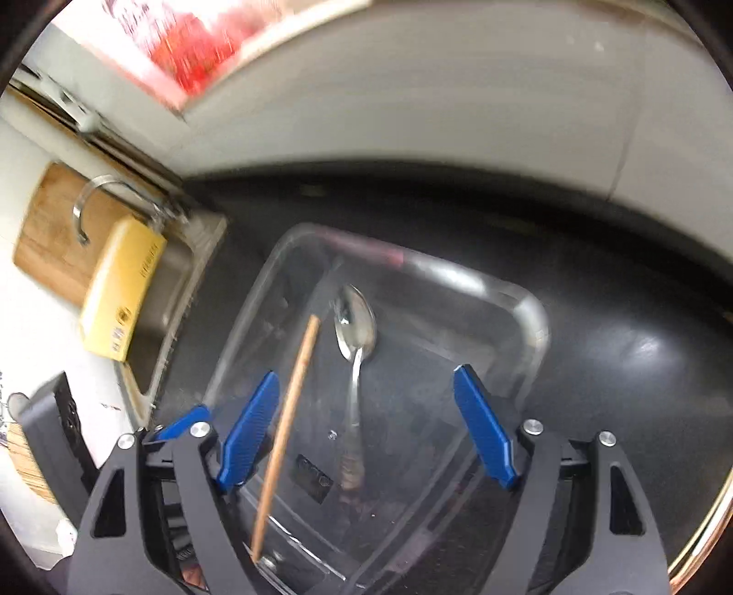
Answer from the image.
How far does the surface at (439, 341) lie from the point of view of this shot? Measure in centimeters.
19.1 centimeters
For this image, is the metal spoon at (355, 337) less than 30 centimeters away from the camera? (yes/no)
yes
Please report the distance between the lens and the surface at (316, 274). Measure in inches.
9.6 inches
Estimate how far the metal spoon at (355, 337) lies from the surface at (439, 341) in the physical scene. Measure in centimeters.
6.2 centimeters
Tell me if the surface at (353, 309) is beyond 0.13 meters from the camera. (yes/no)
yes
